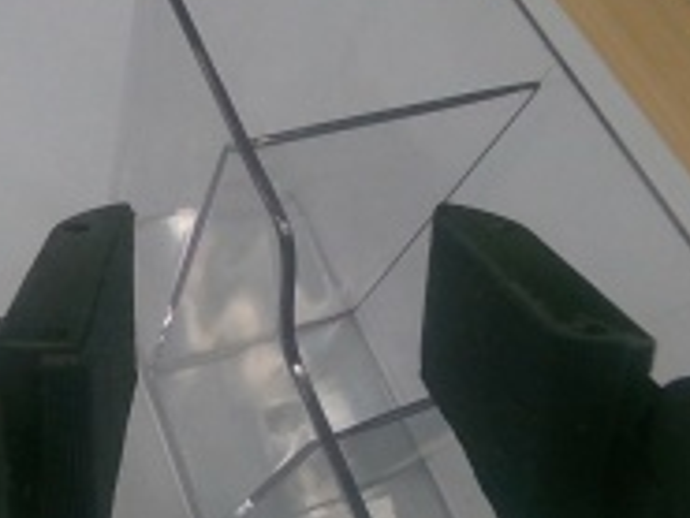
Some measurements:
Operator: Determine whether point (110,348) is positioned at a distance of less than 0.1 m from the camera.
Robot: Yes.
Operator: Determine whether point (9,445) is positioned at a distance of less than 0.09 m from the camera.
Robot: Yes.
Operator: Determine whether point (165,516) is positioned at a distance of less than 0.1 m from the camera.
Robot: No.
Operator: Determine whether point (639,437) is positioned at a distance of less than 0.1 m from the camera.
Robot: Yes.
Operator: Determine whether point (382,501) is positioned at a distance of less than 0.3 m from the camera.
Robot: Yes.
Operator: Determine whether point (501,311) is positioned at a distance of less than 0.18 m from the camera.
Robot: Yes.
